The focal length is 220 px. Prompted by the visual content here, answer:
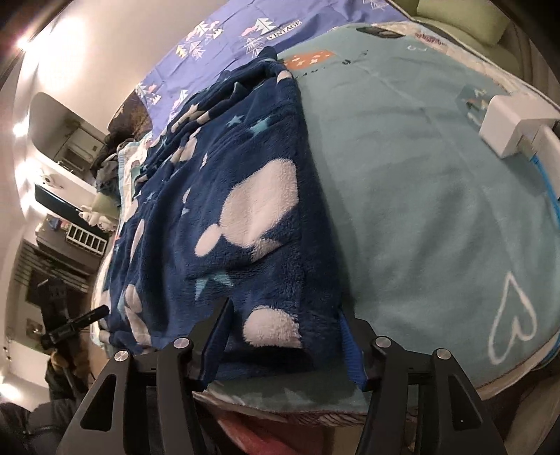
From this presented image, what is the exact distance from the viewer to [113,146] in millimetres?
1064

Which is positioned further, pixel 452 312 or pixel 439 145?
pixel 439 145

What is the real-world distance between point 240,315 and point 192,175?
7.06 inches

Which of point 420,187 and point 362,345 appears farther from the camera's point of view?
point 420,187

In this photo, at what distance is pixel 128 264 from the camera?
25.1 centimetres

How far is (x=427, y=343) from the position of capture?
7.7 cm

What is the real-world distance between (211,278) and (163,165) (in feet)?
1.06

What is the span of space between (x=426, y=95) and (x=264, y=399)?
0.28m

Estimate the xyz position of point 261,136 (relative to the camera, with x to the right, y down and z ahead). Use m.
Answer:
(-0.016, -0.087, 0.154)

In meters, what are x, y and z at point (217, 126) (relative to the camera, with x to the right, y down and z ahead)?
(-0.090, -0.168, 0.257)

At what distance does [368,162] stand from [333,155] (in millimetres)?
27

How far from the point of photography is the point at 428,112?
0.12 m

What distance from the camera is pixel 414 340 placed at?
8.2 cm

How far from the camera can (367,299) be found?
0.10 meters

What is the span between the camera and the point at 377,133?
0.13 meters

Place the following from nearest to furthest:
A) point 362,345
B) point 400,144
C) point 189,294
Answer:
point 362,345, point 400,144, point 189,294

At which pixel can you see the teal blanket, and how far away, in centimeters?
(419, 181), 10.4 centimeters

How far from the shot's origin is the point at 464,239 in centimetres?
8.2
